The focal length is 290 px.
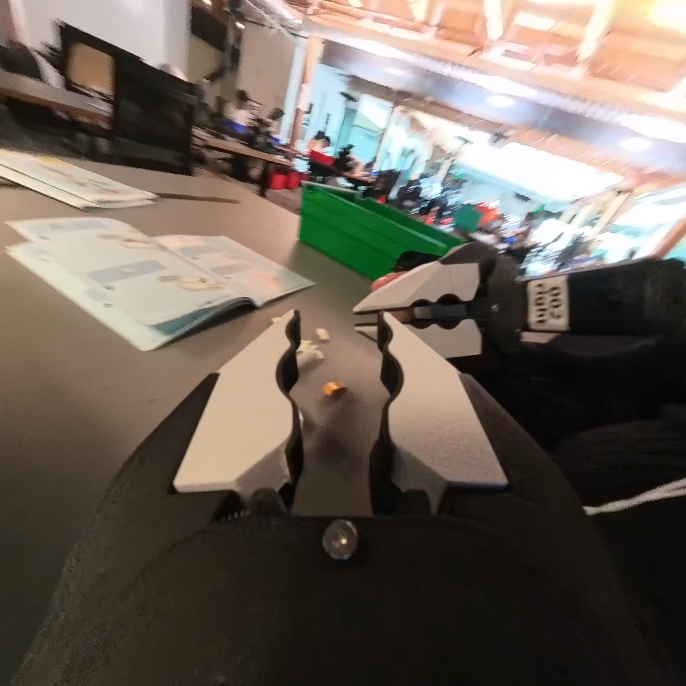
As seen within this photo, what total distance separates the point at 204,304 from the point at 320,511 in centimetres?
19.0

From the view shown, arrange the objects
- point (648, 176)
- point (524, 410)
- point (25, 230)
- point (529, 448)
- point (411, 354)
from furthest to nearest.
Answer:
1. point (648, 176)
2. point (524, 410)
3. point (25, 230)
4. point (411, 354)
5. point (529, 448)

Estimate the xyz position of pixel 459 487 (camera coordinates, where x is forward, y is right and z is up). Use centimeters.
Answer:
(6.2, 2.5, -3.1)

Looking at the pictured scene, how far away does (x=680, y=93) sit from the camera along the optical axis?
3.630 metres

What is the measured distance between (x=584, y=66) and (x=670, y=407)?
6.184 m

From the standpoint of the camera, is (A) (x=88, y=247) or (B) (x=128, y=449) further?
(A) (x=88, y=247)

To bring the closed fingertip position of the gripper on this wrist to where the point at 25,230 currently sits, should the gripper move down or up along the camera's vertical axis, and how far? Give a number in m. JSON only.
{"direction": "up", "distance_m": 0.079}

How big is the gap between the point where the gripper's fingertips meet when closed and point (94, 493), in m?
0.146

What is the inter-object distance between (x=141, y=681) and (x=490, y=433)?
7.6 cm

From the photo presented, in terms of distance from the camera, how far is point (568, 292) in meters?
0.200

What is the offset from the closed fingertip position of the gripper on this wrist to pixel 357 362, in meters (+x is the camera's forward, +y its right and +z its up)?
(0.142, 0.015, -0.035)

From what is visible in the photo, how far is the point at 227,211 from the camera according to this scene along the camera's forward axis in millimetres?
572

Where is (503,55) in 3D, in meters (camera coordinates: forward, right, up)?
(4.434, 2.469, 4.434)

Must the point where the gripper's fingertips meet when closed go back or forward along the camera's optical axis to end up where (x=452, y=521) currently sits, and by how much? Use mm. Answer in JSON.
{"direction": "back", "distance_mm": 98}

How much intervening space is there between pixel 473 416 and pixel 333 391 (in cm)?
16.3

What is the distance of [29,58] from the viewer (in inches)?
120.43

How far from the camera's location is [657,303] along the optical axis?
15.6cm

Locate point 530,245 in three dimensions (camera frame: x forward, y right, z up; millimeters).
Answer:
(4252, 2768, 1444)

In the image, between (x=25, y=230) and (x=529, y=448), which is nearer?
(x=529, y=448)

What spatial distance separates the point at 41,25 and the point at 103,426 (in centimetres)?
749.2

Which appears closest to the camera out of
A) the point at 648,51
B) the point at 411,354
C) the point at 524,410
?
the point at 411,354

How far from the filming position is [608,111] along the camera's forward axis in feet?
13.174

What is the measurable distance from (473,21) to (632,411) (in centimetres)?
659.6

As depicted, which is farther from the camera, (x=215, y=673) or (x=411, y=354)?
(x=411, y=354)

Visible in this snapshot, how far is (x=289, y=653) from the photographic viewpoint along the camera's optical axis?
0.127 ft

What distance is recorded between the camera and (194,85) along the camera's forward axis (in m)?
1.671

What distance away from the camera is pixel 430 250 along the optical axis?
44.4 cm
